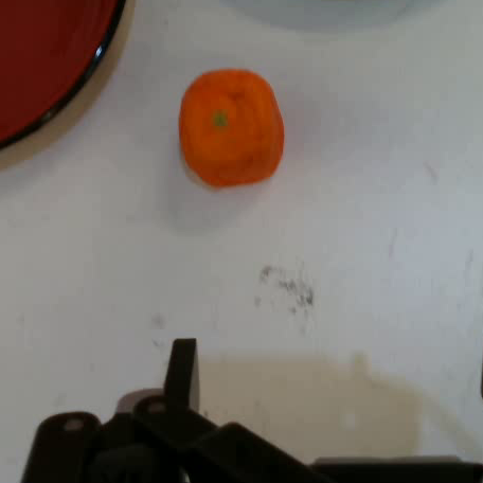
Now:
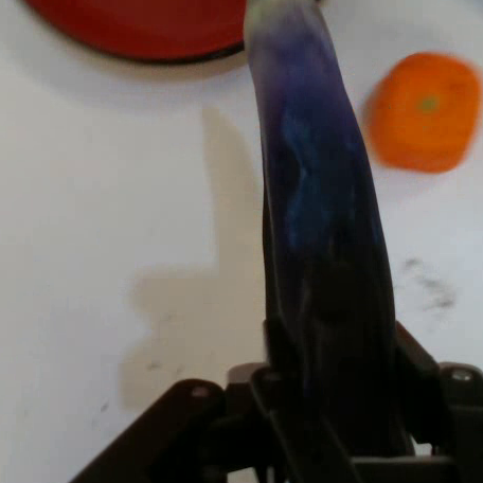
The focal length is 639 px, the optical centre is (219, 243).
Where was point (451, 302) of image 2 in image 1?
[313, 297]
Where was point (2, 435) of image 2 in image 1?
out of view
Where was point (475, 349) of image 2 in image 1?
[347, 335]
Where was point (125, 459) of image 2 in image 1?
on the gripper
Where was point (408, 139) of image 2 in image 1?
[212, 156]
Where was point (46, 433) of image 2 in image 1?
out of view
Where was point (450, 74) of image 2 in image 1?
[231, 87]
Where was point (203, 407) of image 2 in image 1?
on the gripper
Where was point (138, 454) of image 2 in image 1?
on the gripper
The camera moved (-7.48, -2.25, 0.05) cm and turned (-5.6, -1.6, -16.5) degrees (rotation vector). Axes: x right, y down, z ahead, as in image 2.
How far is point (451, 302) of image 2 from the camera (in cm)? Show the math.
Match in image 1: (313, 297)
Lens distortion: small
With the camera's turn undone = (313, 297) rotated by (5.6, 1.6, 16.5) degrees = (320, 262)
Shift in x = 320 − 451 = -131 px
Pixels from centre = 320 − 219 = 101 px
Depth = (focal length × move right − pixels from centre × move ahead) ÷ shift = (639 × (-7.48) − 101 × 0.05) ÷ (-131) = (-4779.72 − 5.05) ÷ (-131) = -4784.77 ÷ (-131) = 36.5 cm
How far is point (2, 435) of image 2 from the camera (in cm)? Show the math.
Match in image 1: out of view, so can't triangulate
Estimated depth ≈ 41.3 cm
